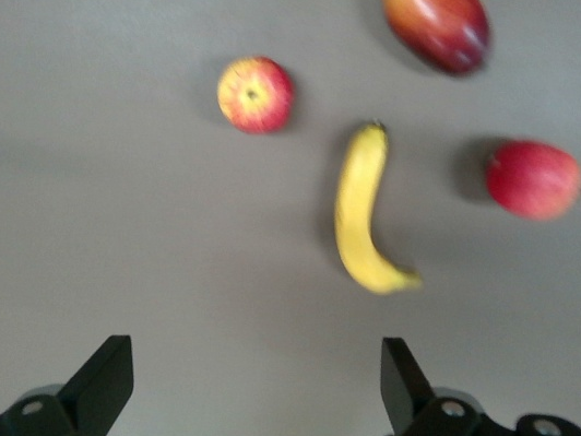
Before approaching the banana located at (364, 212), how far must I move horizontally and vertically to be lined up?
Right 9.3 centimeters; up 2.4 centimeters
Is the banana located at (364, 212) still farther away than 11 centimeters along the line the tool tip is pointing?
Yep
how far is the apple located at (255, 95) away from the gripper tips
26.8 centimeters
